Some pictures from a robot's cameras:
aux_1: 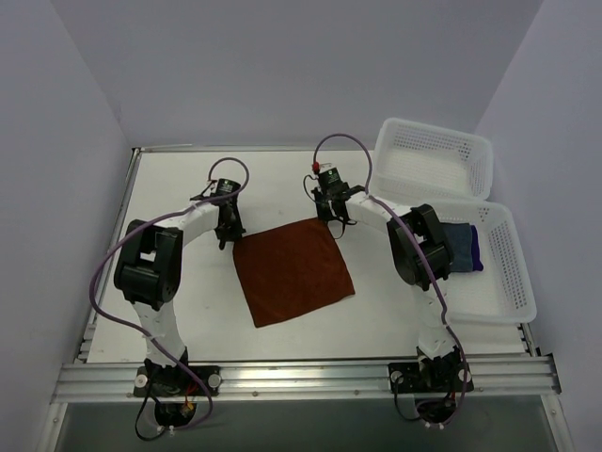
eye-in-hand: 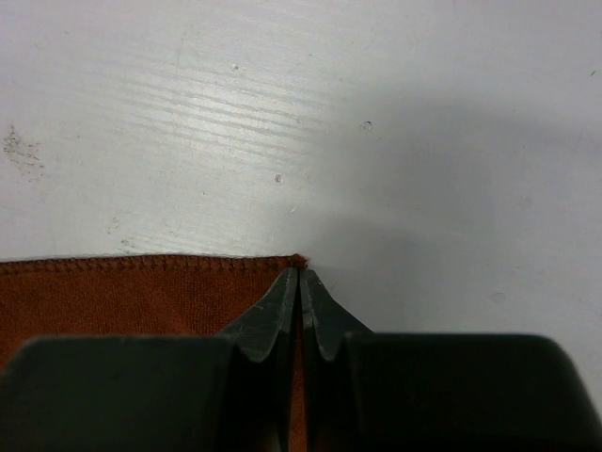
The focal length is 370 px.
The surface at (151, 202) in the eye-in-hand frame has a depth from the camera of 15.0 centimeters.
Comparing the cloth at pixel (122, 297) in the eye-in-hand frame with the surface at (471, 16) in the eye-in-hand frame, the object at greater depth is the cloth at pixel (122, 297) in the eye-in-hand frame.
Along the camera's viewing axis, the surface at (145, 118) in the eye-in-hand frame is 14.4 centimeters out.
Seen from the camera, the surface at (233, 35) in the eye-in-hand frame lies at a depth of 13.4 centimeters.
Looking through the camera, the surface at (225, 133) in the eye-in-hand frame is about 14.2 centimeters away.
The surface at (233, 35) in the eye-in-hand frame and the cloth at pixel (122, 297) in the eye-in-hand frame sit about 11.6 centimeters from each other.
